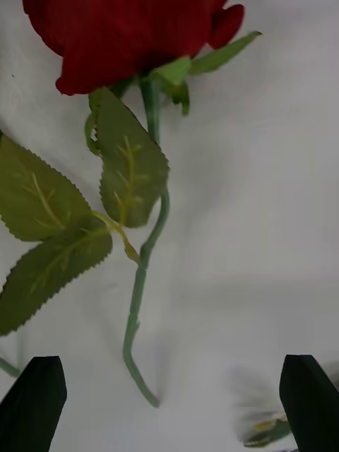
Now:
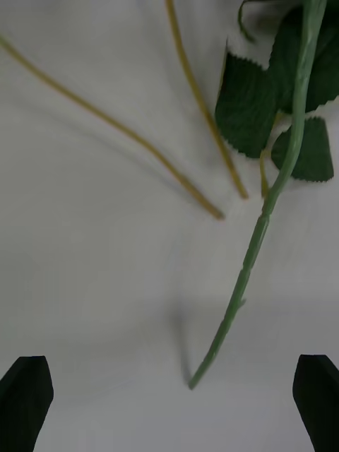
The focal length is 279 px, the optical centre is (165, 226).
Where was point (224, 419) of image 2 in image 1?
[71, 405]
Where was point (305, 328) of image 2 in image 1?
[92, 308]
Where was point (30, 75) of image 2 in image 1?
out of view
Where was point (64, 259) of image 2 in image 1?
out of view
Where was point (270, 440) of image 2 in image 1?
[127, 422]
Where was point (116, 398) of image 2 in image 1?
out of view
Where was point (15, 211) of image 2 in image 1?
out of view
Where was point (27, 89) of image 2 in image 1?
out of view
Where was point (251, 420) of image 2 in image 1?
[96, 404]
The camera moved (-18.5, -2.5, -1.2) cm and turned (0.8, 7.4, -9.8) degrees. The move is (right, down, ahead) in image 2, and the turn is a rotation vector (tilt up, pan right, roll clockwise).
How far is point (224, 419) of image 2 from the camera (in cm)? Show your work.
Match in image 1: (71, 405)
Lens distortion: small
Corrected for the turn = (71, 405) rotated by (-0.8, -7.4, 9.8) degrees = (-5, 399)
Disparity in x = -5 - 224 = -229 px
Pixels from centre = -5 - 165 = -170 px
Depth = (focal length × move right - pixels from centre × move ahead) / disparity = (279 × (-18.5) - (-170) × (-1.2)) / (-229) = (-5161.5 - 204) / (-229) = -5365.5 / (-229) = 23.4 cm
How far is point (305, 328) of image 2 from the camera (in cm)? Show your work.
Match in image 1: (92, 308)
Lens distortion: small
Corrected for the turn = (92, 308) rotated by (-0.8, -7.4, 9.8) degrees = (37, 299)
Disparity in x = 37 - 305 = -268 px
Pixels from centre = 37 - 165 = -128 px
Depth = (focal length × move right - pixels from centre × move ahead) / disparity = (279 × (-18.5) - (-128) × (-1.2)) / (-268) = (-5161.5 - 153.6) / (-268) = -5315.1 / (-268) = 19.8 cm
